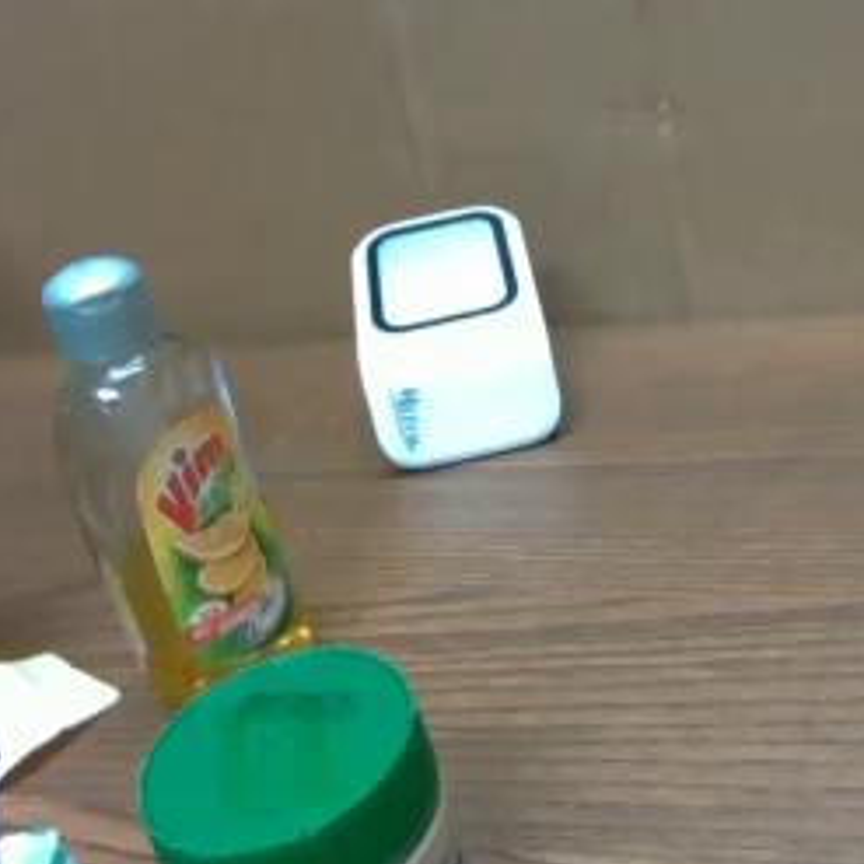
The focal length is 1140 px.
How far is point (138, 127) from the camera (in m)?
0.71
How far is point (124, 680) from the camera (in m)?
0.44
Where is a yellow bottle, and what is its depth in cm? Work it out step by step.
Position in the image: (176, 526)
Edge pixels: (75, 501), (240, 443)
Apparent size = sqrt((240 - 75)^2 + (501 - 443)^2) = 175 px
Real size: about 5.6 cm
Depth = focal length * real size / apparent size = 1140 * 5.6 / 175 = 36.5 cm
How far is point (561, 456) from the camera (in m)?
0.54
